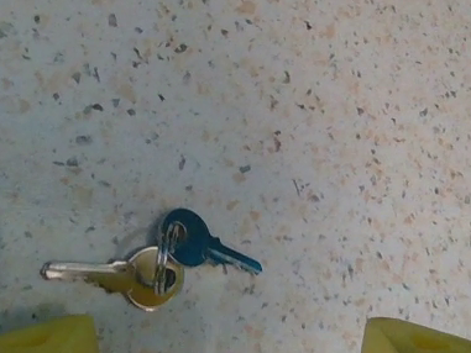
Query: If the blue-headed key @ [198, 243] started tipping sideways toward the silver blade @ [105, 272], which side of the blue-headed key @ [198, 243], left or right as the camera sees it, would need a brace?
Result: left
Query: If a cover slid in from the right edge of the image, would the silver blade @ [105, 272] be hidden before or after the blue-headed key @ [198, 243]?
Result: after
